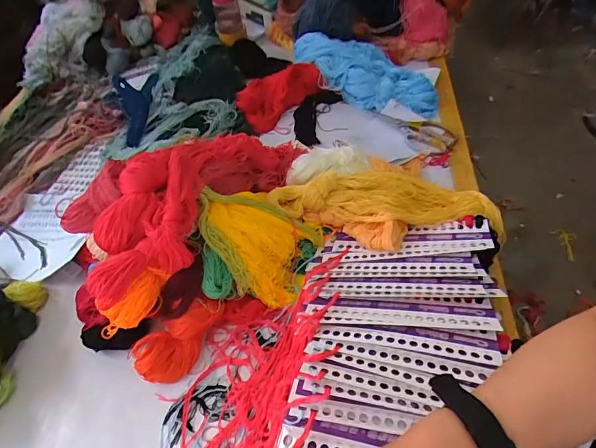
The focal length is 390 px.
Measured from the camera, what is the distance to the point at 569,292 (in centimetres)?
133.1

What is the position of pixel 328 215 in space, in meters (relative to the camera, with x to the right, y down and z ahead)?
(0.053, -0.016, 0.675)

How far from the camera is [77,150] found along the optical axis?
38.00 inches

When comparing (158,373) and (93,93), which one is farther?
(93,93)

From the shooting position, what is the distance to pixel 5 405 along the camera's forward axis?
567mm

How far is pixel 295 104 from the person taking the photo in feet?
3.42

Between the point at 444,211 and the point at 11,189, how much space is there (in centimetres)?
92.2

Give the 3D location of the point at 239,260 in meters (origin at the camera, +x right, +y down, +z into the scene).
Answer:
(-0.089, 0.056, 0.591)

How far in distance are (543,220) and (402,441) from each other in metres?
1.63

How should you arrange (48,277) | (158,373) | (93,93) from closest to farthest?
(158,373) < (48,277) < (93,93)

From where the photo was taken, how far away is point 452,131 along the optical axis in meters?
0.86

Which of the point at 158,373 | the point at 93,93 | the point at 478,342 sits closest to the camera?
the point at 478,342

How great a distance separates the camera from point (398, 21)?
1.30 metres

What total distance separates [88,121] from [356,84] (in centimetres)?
68.9

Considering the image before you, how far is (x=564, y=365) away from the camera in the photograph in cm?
29.5

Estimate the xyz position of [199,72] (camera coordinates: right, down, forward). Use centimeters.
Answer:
(-26.0, -40.0, 102.2)

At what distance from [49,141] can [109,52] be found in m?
0.38

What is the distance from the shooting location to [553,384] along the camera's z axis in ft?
0.94

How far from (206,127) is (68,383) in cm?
57.9

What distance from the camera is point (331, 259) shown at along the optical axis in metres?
0.62

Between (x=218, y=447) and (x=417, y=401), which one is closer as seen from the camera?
(x=417, y=401)

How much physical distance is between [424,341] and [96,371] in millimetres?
481
